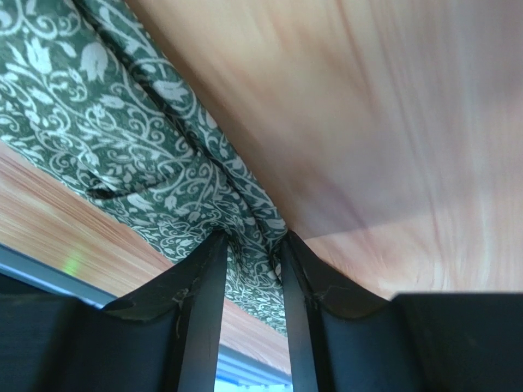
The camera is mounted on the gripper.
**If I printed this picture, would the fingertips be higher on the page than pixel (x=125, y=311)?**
yes

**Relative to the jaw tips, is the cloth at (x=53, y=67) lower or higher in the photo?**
higher

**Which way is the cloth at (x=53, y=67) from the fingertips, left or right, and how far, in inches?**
1.8 to the left

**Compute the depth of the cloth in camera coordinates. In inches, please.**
3.2

